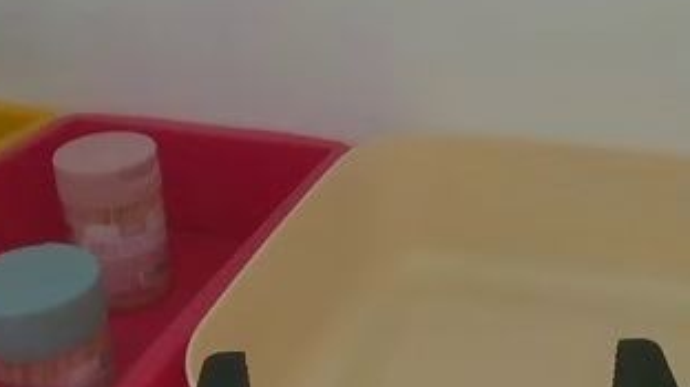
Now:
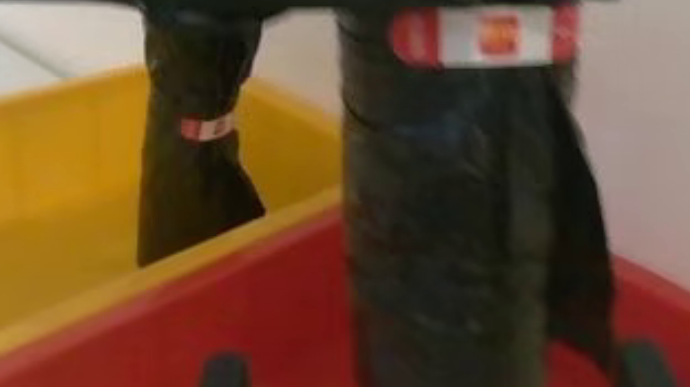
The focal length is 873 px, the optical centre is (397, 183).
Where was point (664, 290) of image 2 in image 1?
[271, 137]
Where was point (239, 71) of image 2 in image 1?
out of view
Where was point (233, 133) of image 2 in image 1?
out of view
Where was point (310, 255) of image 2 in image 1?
out of view
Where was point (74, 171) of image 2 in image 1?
out of view
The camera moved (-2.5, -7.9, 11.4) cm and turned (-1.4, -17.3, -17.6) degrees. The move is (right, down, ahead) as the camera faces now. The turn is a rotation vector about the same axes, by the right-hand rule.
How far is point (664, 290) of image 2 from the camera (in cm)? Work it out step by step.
Match in image 1: (271, 137)
Lens distortion: small
Without the rotation = (271, 137) rotated by (1.4, 17.3, 17.6) degrees = (556, 120)
Parallax in y = 120 - 290 = -170 px
Pixels from centre = 120 - 183 = -63 px
Depth = (focal length * move down - pixels from centre * move ahead) / parallax = (873 * (-7.9) - (-63) * 11.4) / (-170) = (-6896.7 - (-718.2)) / (-170) = -6178.5 / (-170) = 36.3 cm
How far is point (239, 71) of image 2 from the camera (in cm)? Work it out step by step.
Match in image 1: out of view, so can't triangulate
Depth by eye ≈ 37.8 cm
